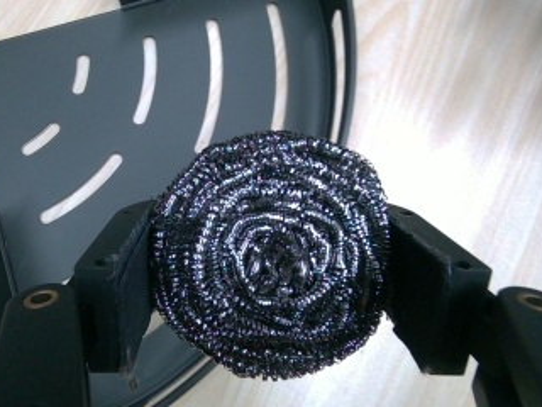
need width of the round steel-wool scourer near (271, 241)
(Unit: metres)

0.055 metres, roughly.

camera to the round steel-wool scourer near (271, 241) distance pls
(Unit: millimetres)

The depth is 81 millimetres.

